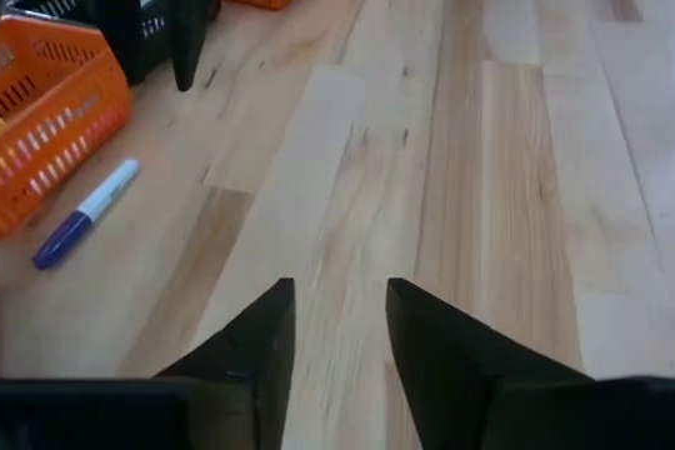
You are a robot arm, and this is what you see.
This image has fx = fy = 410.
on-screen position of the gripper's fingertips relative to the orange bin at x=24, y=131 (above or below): below
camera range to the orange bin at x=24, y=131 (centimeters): 22.1
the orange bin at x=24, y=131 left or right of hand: left
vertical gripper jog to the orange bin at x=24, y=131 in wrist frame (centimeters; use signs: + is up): +3.0
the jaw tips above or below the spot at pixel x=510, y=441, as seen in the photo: above
